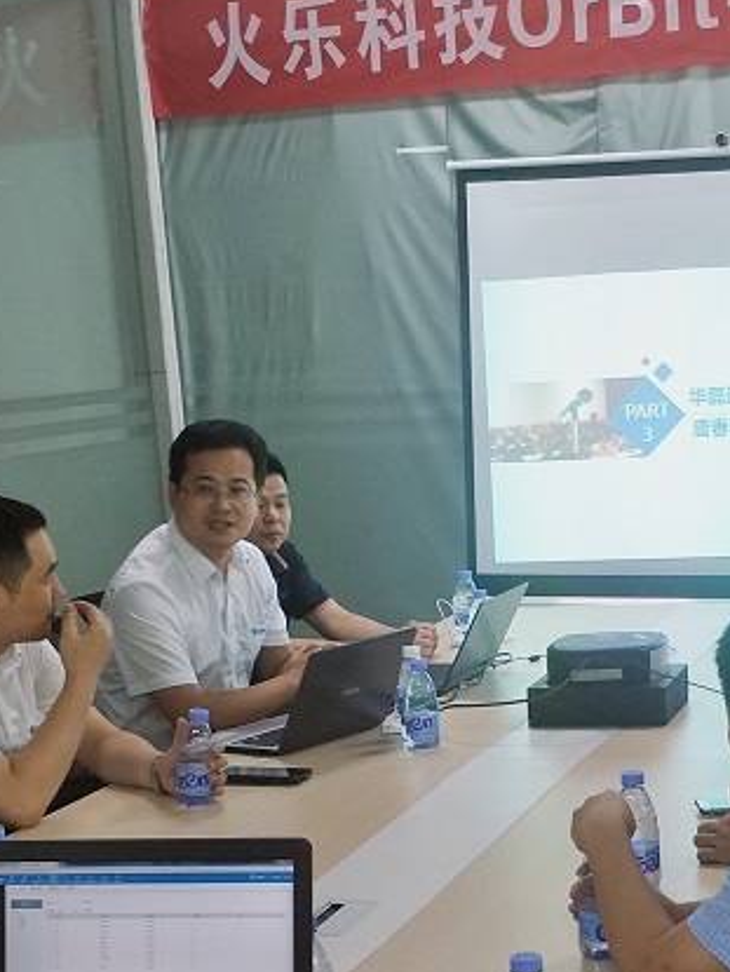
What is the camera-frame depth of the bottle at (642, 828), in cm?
220.0
